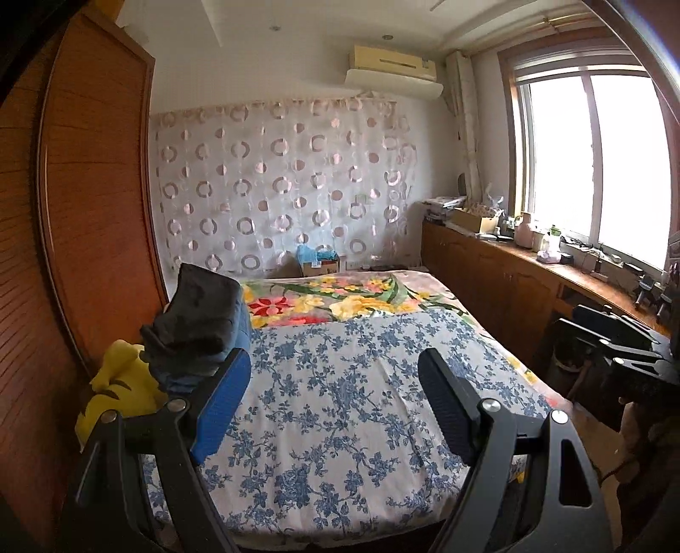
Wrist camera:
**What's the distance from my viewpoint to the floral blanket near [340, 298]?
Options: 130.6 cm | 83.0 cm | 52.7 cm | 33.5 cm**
130.6 cm

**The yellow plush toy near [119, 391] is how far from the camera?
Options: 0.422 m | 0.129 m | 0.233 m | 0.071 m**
0.422 m

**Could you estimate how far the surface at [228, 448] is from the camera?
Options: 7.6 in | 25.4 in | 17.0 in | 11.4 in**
11.4 in

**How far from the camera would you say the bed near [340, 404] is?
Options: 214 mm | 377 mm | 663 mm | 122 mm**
377 mm

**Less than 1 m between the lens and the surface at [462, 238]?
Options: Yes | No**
No

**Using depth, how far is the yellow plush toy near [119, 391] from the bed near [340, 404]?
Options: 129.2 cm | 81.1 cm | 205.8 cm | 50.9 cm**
50.9 cm

